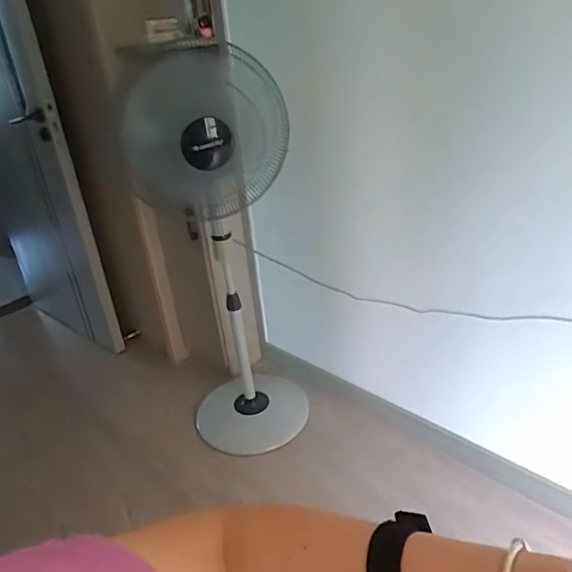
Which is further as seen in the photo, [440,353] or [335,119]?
[440,353]

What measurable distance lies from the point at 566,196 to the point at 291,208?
68.3cm

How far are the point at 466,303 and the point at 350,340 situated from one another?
39.1cm

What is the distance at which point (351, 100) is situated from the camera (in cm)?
103.8

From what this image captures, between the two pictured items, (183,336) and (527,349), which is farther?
(183,336)

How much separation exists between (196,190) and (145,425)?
1.076 m

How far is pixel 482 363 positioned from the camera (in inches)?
60.44

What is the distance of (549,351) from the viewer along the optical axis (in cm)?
141.5

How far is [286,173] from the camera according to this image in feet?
4.233

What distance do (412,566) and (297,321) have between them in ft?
4.771

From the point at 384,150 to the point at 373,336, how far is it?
2.186 ft

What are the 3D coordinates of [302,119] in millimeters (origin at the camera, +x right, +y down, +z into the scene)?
(35, -361, 1103)

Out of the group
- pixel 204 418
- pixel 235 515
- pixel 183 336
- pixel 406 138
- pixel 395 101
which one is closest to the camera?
pixel 235 515

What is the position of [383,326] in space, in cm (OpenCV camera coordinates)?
(31.4, 12.9, 163.3)

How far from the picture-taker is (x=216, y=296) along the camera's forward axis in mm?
1624

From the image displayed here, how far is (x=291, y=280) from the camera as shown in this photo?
1.615m

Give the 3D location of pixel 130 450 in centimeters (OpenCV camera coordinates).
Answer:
(-63.4, 67.0, 207.7)

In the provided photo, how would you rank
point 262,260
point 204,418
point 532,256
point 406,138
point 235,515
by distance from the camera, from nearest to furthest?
point 235,515 < point 406,138 < point 532,256 < point 262,260 < point 204,418

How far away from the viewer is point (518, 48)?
3.171ft

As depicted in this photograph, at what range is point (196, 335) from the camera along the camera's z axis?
6.441 ft

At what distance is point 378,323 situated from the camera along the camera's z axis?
5.345 ft

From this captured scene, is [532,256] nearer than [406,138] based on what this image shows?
No

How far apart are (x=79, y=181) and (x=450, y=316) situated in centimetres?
151.3
